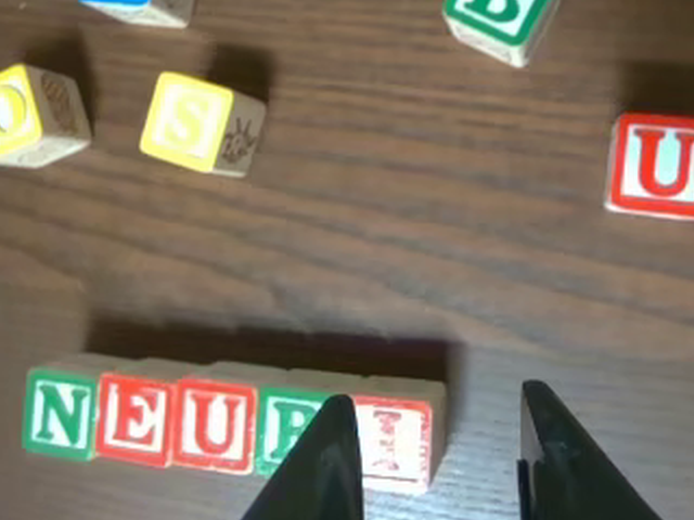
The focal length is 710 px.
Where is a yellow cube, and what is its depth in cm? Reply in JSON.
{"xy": [27, 124], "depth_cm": 26.1}
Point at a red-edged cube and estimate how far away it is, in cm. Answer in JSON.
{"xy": [664, 152], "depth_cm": 21.6}
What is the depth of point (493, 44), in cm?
23.6
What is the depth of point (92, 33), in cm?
29.1
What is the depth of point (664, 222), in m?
0.24
